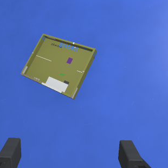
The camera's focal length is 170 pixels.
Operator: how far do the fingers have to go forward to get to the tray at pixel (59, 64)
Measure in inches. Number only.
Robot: 7.9
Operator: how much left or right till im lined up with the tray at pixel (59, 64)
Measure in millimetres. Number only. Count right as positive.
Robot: -19
